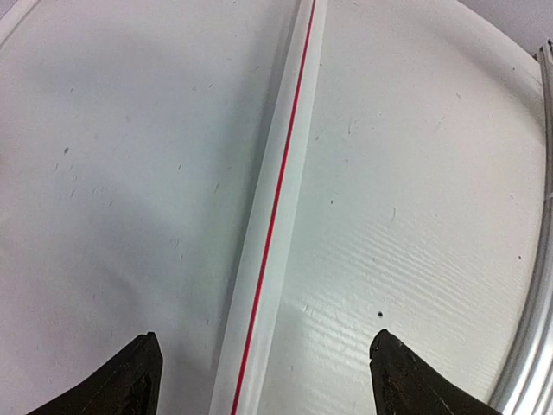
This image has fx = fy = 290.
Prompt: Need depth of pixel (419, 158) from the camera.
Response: 21 centimeters

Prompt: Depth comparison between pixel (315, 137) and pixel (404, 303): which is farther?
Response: pixel (315, 137)

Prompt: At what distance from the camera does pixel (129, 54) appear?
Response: 23 centimeters

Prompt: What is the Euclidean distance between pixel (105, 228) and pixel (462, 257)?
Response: 25 centimeters

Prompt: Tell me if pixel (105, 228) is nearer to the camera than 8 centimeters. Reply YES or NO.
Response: NO

